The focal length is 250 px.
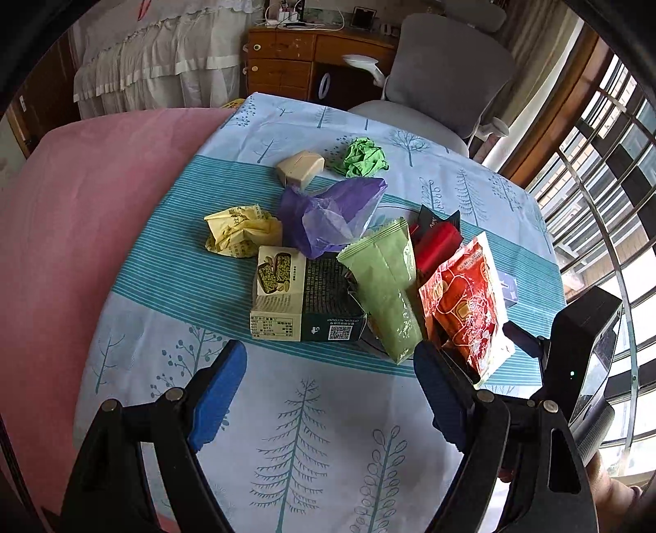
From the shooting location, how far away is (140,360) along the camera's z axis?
0.183 metres

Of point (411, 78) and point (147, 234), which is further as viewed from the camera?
point (411, 78)

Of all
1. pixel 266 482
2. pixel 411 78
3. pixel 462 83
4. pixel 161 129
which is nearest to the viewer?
pixel 266 482

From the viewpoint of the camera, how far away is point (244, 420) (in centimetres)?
18.1

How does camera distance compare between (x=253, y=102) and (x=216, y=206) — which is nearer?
(x=216, y=206)

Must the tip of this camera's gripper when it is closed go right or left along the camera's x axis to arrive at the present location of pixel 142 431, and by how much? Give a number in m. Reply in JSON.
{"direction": "left", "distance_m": 0.057}

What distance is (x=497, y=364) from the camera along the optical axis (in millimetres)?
211

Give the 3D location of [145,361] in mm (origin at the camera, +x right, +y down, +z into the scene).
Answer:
(-172, 79, 185)

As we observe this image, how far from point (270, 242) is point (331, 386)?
0.139 meters

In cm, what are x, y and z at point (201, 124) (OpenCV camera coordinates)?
(-35.1, -42.7, 54.8)

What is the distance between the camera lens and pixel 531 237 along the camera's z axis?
1.129ft

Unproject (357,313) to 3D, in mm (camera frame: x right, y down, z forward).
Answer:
(23, 27, 188)

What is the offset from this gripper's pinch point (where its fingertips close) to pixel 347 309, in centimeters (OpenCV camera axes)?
(1.6, -1.0, 6.4)

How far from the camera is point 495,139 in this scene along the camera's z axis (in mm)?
724

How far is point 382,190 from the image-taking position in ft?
0.586

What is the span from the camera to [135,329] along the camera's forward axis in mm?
195

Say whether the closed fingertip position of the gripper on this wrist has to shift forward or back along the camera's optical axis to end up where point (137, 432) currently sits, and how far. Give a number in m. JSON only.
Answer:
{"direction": "back", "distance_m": 0.080}

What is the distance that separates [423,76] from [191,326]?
1.096 metres

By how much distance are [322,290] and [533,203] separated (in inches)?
20.89

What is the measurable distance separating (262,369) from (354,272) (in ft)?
0.373

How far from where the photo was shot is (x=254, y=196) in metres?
0.285

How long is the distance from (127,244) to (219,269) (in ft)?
1.024

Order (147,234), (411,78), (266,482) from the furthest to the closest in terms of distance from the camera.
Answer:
1. (411,78)
2. (147,234)
3. (266,482)

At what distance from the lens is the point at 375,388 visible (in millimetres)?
209

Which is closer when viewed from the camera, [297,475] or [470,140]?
[297,475]

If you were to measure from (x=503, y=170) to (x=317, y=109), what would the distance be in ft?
3.092

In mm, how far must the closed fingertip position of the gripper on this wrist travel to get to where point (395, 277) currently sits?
91
